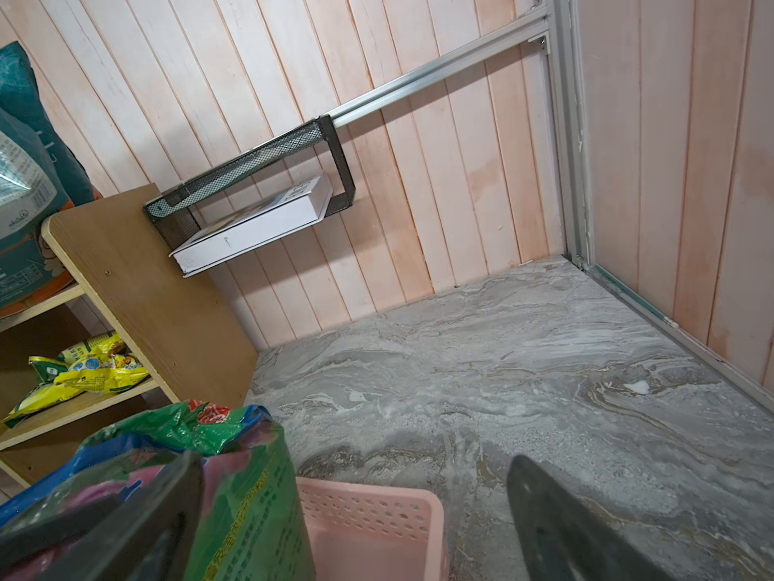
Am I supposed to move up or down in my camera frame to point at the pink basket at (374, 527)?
down
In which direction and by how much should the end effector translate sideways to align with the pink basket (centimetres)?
right by 1.9 cm
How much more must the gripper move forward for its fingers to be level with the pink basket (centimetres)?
roughly 12.9 cm
